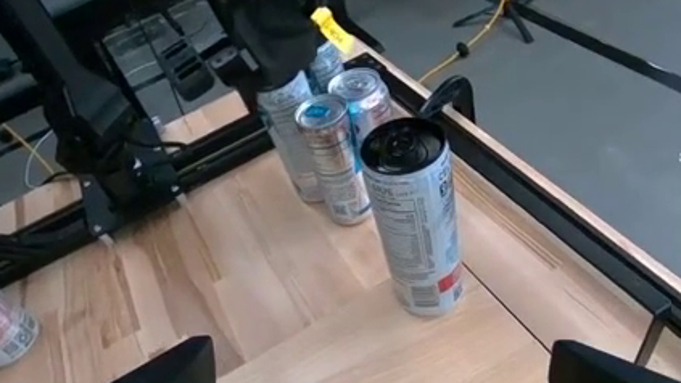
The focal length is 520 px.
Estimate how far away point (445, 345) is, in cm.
40.6
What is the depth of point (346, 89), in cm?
52.5
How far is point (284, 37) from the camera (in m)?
0.447
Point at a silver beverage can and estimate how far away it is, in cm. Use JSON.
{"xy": [324, 121], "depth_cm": 48.1}
